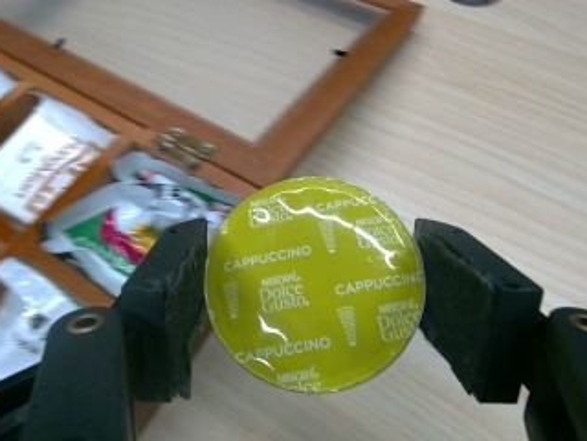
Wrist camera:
(1) Camera distance of the spot at column 136, row 100? Roughly is fine.
Solution: Estimated at 7 inches.
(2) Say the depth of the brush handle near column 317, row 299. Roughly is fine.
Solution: This photo doesn't show any brush handle.
(3) Estimate the camera's range to the spot at column 384, row 33. Roughly is fine.
Solution: Roughly 9 inches from the viewpoint.
